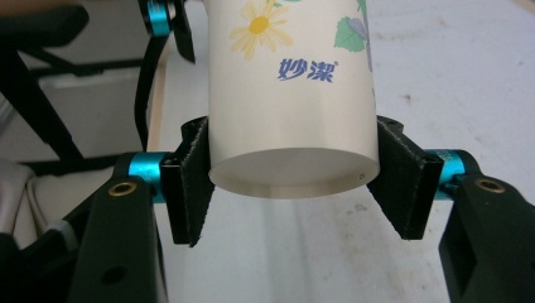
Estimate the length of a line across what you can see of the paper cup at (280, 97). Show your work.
Actual span ≈ 5.2 cm
Edges: (210, 100), (373, 95)
Span in pixels = √((373 - 210)² + (100 - 95)²) = 163 px
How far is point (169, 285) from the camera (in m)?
0.19
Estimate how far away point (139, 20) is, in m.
1.72
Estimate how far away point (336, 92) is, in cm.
7.8
